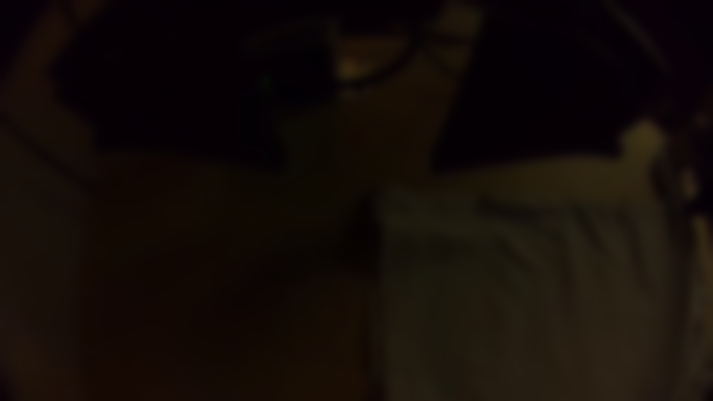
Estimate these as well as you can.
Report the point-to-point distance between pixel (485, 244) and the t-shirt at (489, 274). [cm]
1.8
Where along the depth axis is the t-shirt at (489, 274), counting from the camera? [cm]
13.4
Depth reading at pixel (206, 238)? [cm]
14.8
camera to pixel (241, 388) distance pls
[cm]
11.8
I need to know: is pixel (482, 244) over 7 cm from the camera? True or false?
True.
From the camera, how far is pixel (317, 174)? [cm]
15.9
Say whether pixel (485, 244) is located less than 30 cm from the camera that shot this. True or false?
True.
